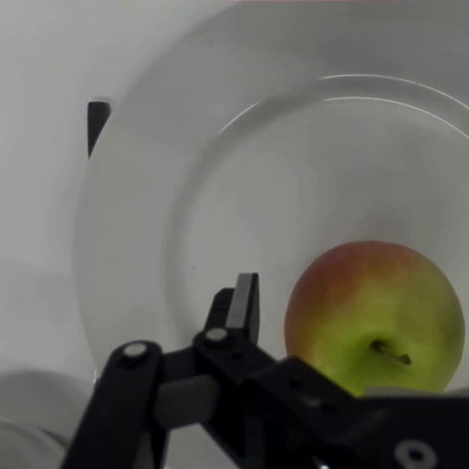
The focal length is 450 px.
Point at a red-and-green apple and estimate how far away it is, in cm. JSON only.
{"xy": [375, 293], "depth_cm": 14.9}
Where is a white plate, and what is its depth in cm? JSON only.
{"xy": [388, 39], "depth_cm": 19.7}
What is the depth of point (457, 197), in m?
0.209
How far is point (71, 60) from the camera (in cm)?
22.2
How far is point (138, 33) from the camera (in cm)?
21.7
